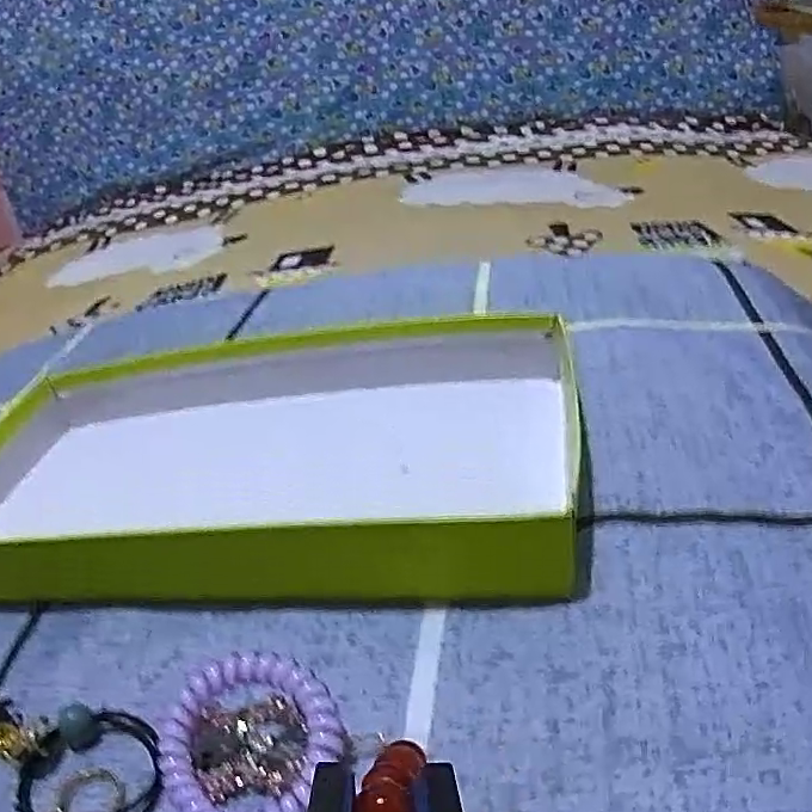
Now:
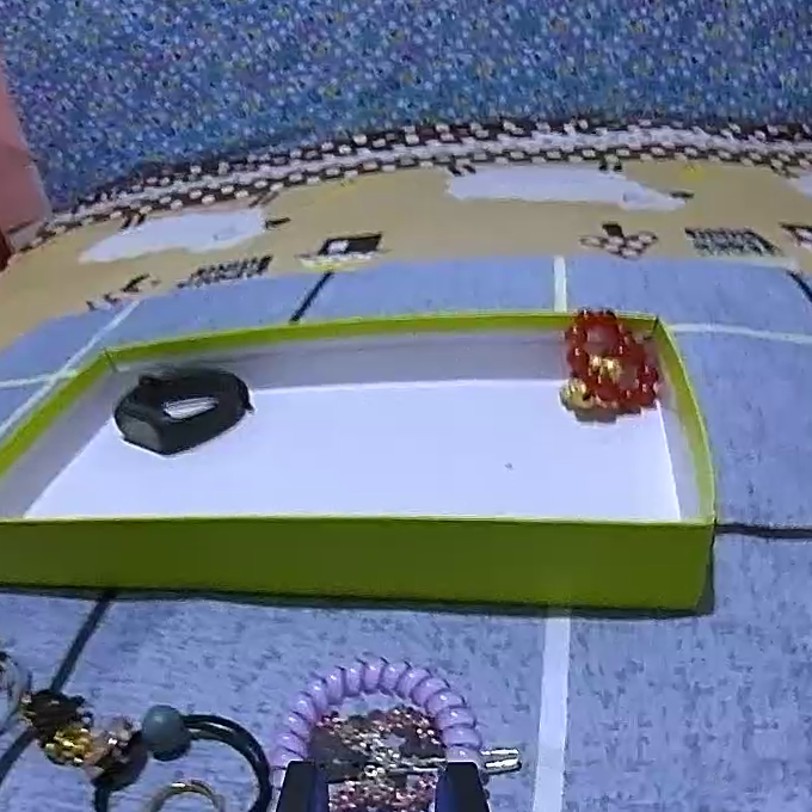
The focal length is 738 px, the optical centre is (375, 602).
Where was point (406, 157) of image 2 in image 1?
[364, 167]
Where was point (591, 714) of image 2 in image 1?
[457, 699]
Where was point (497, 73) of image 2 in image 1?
[453, 79]
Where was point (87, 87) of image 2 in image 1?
[52, 113]
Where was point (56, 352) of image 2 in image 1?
[12, 380]
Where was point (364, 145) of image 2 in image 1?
[324, 157]
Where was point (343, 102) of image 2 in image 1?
[302, 116]
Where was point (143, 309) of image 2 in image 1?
[95, 334]
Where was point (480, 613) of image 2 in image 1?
[362, 609]
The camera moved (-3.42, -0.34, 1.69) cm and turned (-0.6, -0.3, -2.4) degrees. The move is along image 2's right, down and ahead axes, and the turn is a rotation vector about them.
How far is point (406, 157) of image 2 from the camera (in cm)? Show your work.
In image 1: (364, 167)
Lens distortion: too large to triangulate
Depth ≈ 111.9 cm
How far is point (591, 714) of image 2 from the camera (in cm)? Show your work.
In image 1: (457, 699)
Lens distortion: too large to triangulate
Depth ≈ 18.6 cm
